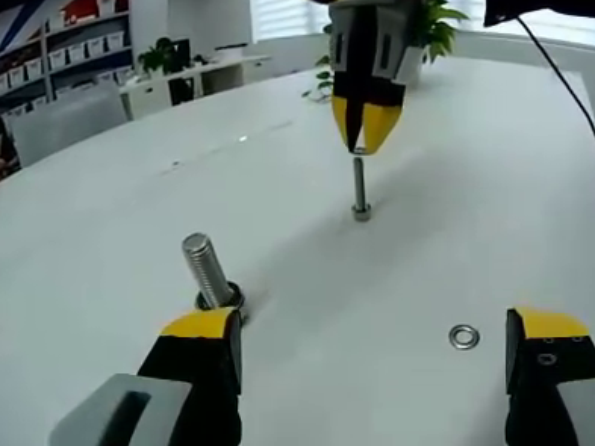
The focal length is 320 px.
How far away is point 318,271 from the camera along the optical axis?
9.94 inches

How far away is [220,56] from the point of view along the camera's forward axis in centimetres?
338.1

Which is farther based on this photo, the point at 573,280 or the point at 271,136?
the point at 271,136

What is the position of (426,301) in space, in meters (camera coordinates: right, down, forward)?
(0.087, 0.057, 0.206)

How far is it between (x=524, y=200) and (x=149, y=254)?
1.299ft

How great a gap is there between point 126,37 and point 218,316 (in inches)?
226.69

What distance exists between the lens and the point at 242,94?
101.1cm

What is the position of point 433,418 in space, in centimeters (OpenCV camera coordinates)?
(6.4, 10.7, 13.6)

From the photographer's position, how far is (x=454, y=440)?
12.1 centimetres

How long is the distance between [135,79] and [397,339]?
363.4cm

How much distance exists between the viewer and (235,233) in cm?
31.6

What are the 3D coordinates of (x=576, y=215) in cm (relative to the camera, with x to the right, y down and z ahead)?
(28.0, 0.4, 23.6)

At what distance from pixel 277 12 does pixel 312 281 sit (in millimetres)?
4116

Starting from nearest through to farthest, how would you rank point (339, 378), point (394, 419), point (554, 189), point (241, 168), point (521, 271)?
point (394, 419) < point (339, 378) < point (521, 271) < point (554, 189) < point (241, 168)

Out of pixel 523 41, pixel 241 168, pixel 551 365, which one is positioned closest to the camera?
pixel 551 365

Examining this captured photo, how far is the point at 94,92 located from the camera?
0.899 meters

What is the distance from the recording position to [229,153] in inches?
20.42

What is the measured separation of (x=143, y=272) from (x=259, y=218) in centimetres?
13.3

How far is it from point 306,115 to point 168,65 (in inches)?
121.27

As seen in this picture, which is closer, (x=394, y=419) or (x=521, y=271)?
(x=394, y=419)

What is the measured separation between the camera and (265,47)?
374.2cm

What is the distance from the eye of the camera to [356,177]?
0.282 meters

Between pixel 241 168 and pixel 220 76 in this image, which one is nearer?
pixel 241 168
